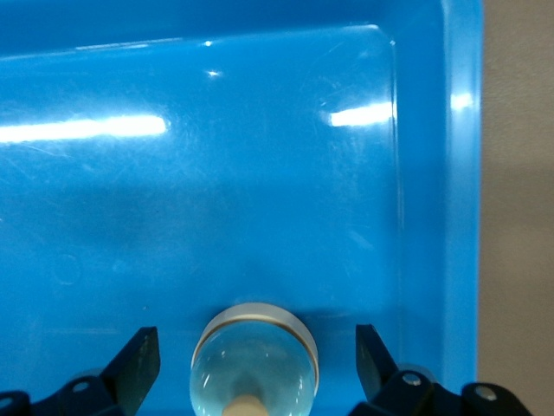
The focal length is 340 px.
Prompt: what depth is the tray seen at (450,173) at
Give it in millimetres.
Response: Roughly 130 millimetres from the viewpoint.

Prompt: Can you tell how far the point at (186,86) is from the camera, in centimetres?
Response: I'd estimate 15.8 centimetres.

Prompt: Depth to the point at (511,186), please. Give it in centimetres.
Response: The camera is 16.0 centimetres from the point at (511,186).

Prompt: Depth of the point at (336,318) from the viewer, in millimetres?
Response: The camera is 172 millimetres from the point at (336,318).

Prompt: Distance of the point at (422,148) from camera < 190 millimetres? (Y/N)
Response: Y

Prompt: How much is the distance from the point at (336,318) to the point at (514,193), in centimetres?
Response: roughly 10.7 centimetres

